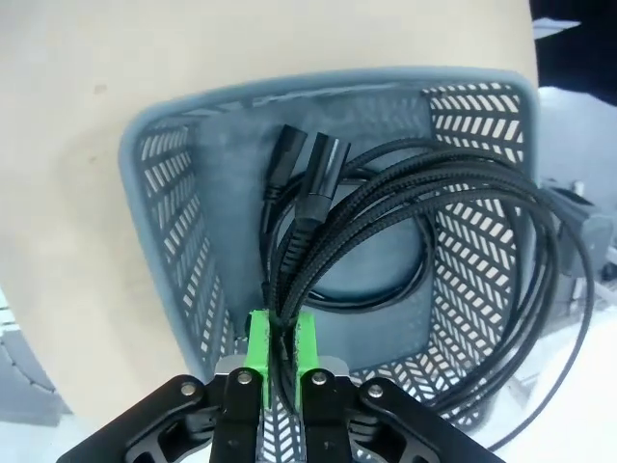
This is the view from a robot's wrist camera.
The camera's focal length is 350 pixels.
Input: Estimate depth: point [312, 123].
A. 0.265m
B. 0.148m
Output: A
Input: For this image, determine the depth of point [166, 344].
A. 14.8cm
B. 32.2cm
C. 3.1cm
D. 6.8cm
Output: B
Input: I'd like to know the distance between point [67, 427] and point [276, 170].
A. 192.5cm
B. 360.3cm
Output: A
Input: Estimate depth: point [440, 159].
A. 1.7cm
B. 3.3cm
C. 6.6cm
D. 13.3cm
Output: D
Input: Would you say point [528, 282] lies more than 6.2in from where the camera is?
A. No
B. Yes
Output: B
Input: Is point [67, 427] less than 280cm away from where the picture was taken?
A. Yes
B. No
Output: A
